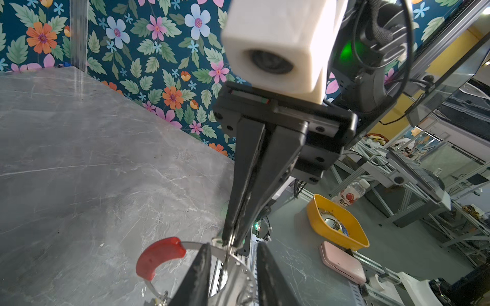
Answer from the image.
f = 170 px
How far from the camera would you say the yellow bowl near [337, 222] is, in metres? No need to be exact.

0.74 meters

What's the distance to the pink case near [341, 262] from the camera position, in metres? No need to be exact.

0.57 meters

What is the true length of the pink case near [341, 262], not its size in pixels, in metres? No need to be exact.

0.17 meters

